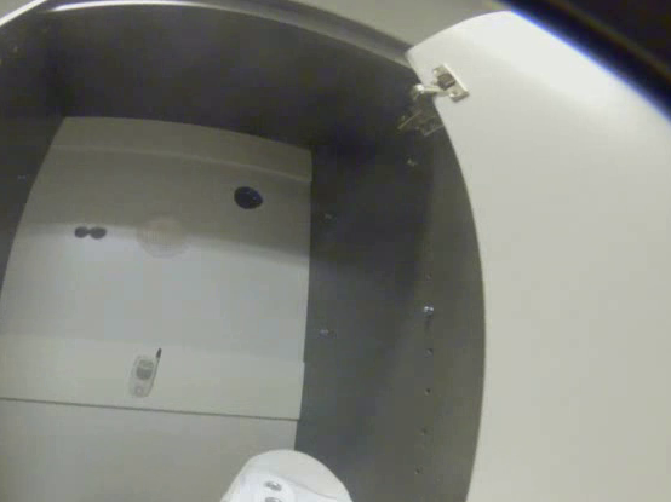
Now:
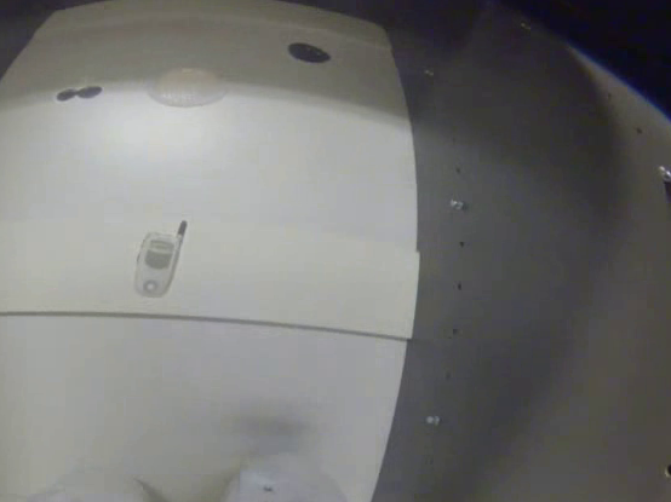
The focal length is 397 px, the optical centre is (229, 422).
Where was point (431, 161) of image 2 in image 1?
[317, 293]
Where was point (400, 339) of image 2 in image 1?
[292, 420]
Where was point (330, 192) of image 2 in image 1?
[248, 325]
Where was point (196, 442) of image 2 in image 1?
[166, 488]
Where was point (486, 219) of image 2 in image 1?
[341, 342]
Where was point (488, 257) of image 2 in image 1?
[341, 366]
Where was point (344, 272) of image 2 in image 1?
[256, 378]
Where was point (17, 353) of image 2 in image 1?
[48, 428]
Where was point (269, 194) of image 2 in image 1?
[211, 328]
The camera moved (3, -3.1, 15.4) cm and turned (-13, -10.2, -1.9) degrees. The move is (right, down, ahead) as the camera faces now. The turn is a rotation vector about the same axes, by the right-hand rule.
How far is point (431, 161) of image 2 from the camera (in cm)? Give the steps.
Match in image 1: (317, 293)
Lens distortion: too large to triangulate
Depth: about 19.6 cm
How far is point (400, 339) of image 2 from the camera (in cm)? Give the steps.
Match in image 1: (292, 420)
Lens distortion: too large to triangulate
Depth: about 25.7 cm
